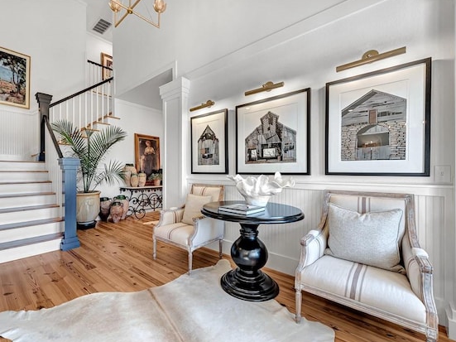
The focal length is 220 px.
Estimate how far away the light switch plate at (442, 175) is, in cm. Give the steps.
Endpoints: (442, 165), (442, 183)
Real size ≈ 13.3 cm
Size in the image = 183 - 165 = 18 px
Distance = focal length * real size / size in the image = 220 * 13.3 / 18 = 162.6 cm
